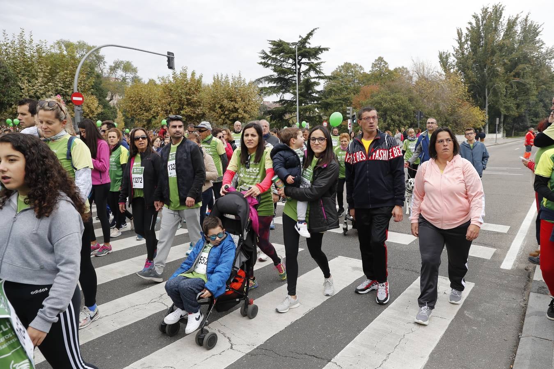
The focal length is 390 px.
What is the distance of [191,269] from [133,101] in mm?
38747

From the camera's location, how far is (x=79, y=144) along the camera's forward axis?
3.71 m

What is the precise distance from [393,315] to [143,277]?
3.09m

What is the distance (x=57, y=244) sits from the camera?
212 cm

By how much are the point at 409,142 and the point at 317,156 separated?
6809mm

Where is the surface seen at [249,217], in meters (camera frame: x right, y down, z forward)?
(-0.29, 0.35, 4.07)

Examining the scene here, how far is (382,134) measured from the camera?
432 centimetres

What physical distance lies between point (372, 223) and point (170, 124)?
111 inches

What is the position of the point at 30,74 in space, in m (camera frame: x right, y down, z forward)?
(-14.23, -6.40, 22.36)

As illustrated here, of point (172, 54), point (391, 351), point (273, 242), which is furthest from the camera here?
point (172, 54)

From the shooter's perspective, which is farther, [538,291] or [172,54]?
[172,54]

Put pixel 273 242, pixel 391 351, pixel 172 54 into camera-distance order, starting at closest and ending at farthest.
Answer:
pixel 391 351 < pixel 273 242 < pixel 172 54

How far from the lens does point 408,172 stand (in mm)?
9539

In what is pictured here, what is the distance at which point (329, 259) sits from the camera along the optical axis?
19.4ft

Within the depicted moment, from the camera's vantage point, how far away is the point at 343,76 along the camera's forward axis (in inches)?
2778

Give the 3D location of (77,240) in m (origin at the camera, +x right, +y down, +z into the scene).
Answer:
(-1.13, 0.32, 2.19)

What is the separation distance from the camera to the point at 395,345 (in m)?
3.47

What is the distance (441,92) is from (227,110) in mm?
24229

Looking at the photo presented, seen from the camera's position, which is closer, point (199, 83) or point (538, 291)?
point (538, 291)

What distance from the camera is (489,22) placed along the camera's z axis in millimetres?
57500

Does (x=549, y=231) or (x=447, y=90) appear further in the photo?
(x=447, y=90)

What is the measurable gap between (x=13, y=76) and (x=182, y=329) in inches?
882

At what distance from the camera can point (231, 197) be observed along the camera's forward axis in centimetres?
398
